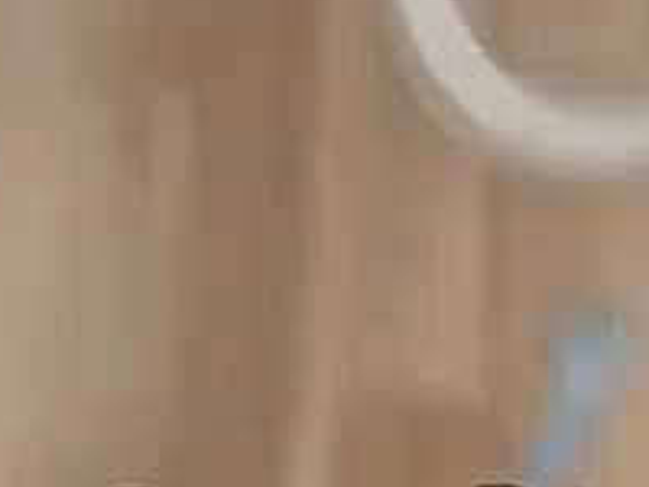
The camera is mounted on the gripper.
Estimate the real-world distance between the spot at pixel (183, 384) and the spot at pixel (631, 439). around 0.130 m
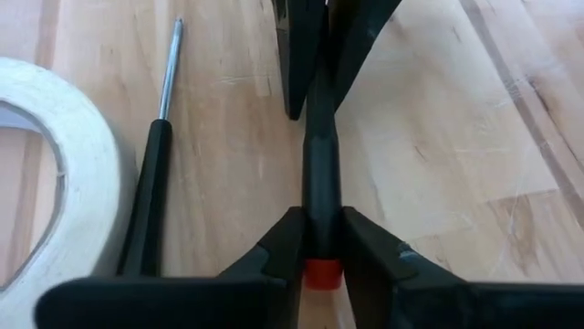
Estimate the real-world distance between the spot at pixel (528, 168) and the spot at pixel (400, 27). around 0.098 m
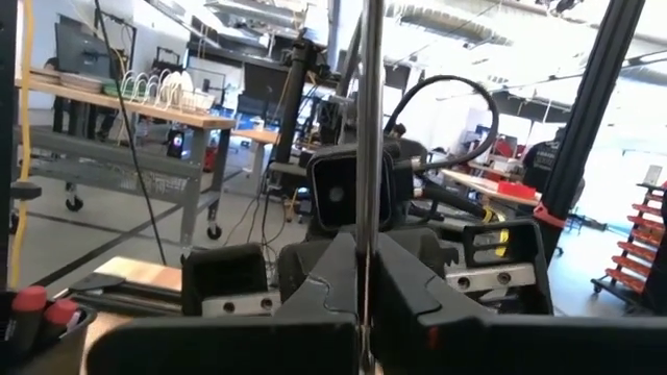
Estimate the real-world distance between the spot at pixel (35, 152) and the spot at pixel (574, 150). around 3.119 m
